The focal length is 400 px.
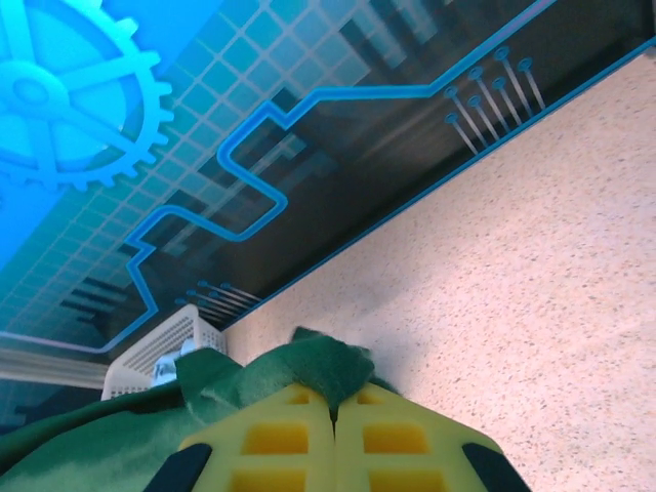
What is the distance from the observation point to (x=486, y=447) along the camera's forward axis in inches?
2.42

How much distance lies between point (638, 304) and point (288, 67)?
1.529 feet

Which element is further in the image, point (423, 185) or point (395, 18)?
point (423, 185)

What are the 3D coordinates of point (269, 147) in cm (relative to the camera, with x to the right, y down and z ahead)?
(-8.3, -14.1, 54.9)

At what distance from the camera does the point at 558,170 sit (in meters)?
0.53

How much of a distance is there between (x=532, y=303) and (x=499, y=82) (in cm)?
29.6

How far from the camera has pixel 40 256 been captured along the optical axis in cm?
62.5

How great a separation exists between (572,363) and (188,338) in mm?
704

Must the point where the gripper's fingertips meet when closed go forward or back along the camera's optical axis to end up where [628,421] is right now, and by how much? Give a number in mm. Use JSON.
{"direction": "forward", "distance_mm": 299}

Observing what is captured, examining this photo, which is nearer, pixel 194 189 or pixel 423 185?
pixel 194 189

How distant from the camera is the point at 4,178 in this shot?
50.8 cm

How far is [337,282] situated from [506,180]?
1.040ft

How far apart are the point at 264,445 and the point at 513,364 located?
48.0cm

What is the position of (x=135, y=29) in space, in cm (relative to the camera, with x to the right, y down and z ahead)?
(-19.7, -22.5, 40.4)

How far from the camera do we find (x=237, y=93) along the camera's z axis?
1.574ft

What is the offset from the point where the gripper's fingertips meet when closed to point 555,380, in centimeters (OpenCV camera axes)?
(25.1, 11.2, 35.2)

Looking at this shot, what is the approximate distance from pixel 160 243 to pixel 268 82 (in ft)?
1.08

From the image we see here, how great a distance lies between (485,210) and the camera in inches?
22.70

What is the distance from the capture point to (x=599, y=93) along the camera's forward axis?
531mm

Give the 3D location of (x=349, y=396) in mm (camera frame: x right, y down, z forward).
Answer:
(4, 29, 80)

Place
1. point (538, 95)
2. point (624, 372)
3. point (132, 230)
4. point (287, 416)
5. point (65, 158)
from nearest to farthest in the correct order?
1. point (287, 416)
2. point (624, 372)
3. point (65, 158)
4. point (538, 95)
5. point (132, 230)

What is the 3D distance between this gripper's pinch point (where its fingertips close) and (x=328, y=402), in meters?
0.02

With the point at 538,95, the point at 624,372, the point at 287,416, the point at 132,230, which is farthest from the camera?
the point at 132,230

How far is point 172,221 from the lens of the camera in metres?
0.62

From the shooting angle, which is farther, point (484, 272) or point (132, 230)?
point (132, 230)

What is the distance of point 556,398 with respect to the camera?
43.8 centimetres

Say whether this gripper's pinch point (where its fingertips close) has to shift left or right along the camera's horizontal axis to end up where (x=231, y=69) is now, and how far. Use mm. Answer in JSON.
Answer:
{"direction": "left", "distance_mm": 114}
